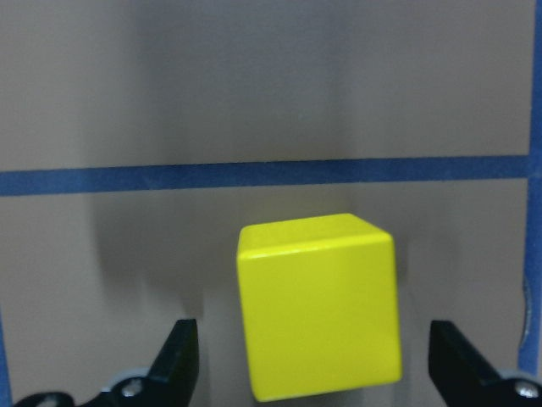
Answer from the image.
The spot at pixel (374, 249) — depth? About 12.4 cm from the camera.
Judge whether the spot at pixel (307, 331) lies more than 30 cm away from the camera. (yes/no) no
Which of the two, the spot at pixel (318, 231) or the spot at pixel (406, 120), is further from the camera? The spot at pixel (406, 120) lies farther out.
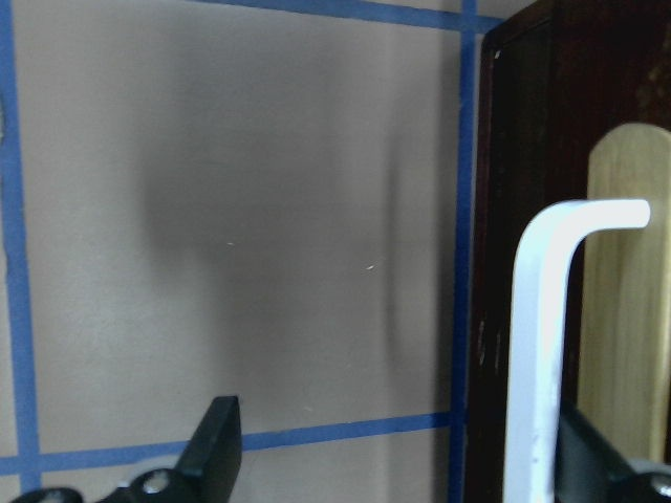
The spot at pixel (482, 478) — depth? About 30.2 cm from the camera.
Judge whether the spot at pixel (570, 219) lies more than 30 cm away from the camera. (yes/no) no
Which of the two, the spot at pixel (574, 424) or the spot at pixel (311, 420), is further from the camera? The spot at pixel (311, 420) lies farther out.
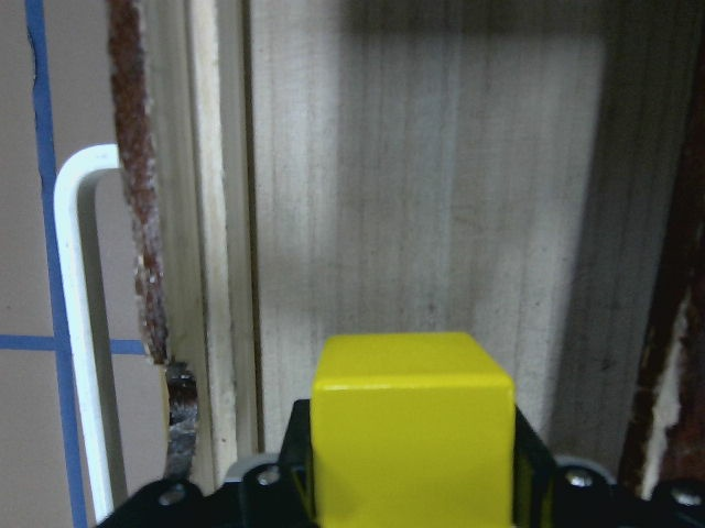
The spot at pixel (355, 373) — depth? About 13.4 cm from the camera.
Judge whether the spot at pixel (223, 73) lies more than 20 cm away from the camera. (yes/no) no
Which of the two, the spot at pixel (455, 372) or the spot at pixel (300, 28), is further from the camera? The spot at pixel (300, 28) lies farther out.
